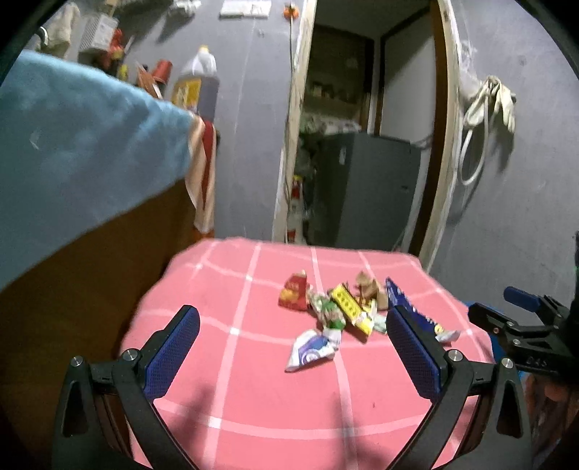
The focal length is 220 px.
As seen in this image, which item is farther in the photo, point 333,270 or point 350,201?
point 350,201

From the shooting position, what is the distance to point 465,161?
726 millimetres

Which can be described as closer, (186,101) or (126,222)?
(126,222)

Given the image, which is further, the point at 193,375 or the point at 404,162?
the point at 404,162

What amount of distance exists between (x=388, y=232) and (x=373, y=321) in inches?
45.70

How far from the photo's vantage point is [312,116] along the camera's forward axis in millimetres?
1766

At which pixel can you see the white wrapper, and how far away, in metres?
[313,349], 0.187 metres

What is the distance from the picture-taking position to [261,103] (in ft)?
1.962

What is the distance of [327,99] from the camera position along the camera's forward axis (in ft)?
5.600

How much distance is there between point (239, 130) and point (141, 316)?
0.608 meters

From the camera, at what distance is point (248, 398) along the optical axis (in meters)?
0.148

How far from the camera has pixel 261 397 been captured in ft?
0.498

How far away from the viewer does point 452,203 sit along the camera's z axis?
2.691 ft

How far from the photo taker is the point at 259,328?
228 millimetres

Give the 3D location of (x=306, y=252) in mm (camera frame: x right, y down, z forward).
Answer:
(31, 18, 434)

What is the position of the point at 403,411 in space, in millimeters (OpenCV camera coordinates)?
(104, 155, 140)

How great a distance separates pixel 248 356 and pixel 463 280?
104.0 centimetres

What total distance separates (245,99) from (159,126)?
49.2cm
